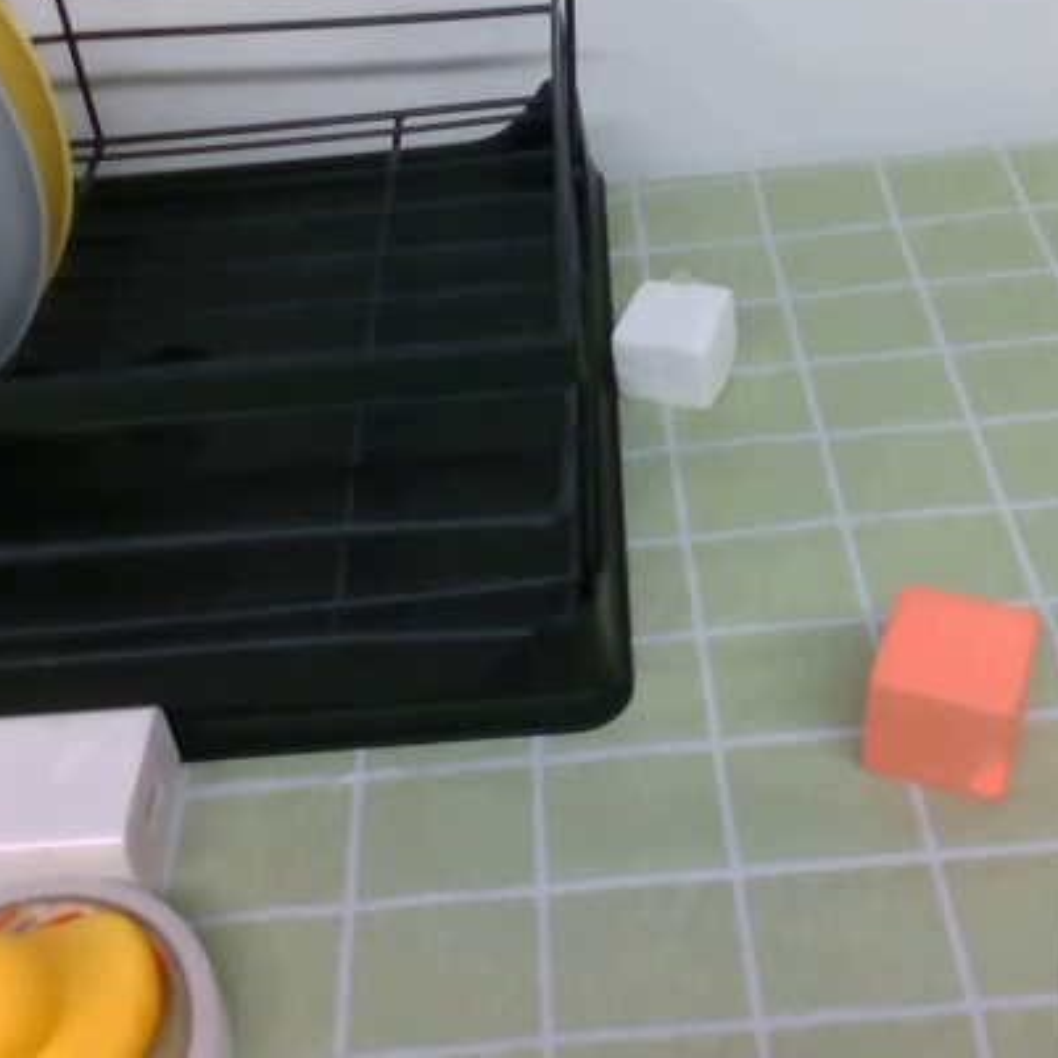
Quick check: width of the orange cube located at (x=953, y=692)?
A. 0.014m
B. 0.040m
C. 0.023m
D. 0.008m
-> B
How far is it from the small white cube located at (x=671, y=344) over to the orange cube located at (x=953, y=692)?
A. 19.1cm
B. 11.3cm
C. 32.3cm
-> A
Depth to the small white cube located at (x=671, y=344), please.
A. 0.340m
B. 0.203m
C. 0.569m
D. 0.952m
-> C
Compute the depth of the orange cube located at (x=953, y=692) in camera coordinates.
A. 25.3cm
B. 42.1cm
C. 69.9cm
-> B
